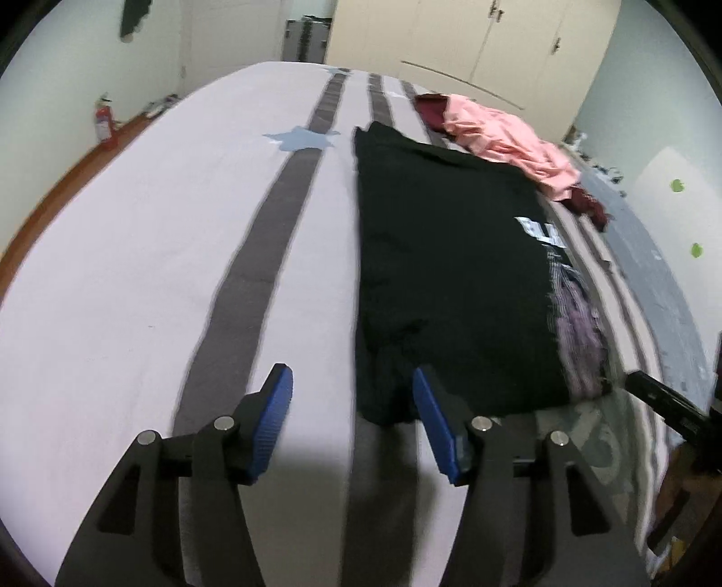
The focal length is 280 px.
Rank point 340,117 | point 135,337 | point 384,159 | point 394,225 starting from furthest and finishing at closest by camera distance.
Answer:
point 340,117
point 384,159
point 394,225
point 135,337

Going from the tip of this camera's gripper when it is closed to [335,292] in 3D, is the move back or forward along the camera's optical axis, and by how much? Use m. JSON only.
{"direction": "forward", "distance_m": 0.057}

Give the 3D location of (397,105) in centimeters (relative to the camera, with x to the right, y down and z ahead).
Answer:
(9.4, -40.9, 49.5)

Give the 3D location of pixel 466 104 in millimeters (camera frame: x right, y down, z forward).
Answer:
(241, -407, 459)

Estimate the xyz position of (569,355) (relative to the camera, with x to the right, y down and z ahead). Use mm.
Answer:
(192, 55, 187)

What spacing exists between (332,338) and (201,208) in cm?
16.8

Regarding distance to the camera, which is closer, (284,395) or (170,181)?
(284,395)

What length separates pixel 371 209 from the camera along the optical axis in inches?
9.03

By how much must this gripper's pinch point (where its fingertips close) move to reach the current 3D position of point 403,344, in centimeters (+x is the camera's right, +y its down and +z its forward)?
(2.9, -0.5, 2.8)

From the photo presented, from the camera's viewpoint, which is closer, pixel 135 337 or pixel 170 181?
pixel 135 337

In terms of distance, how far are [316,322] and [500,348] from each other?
0.416ft

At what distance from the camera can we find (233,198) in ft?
0.74

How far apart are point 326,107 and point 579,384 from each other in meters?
0.53

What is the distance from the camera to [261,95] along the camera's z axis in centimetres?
41.4

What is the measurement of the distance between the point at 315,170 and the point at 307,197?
5.2cm

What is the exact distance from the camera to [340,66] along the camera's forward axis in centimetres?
109.4

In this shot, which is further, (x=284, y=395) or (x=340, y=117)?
(x=340, y=117)

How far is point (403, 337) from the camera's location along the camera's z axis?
0.16m

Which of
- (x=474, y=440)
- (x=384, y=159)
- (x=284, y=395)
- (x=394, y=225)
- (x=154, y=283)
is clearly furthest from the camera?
(x=384, y=159)

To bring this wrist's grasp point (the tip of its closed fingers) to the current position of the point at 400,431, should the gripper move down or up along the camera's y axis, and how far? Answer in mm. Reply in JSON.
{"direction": "down", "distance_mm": 43}

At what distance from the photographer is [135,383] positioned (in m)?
0.12

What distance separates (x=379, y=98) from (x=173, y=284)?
0.58 metres

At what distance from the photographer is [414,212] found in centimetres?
23.3

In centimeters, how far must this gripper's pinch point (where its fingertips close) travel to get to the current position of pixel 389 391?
3.0

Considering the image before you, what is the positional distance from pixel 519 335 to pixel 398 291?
0.326 ft

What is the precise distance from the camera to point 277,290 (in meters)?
0.18

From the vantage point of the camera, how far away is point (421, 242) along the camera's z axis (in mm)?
213
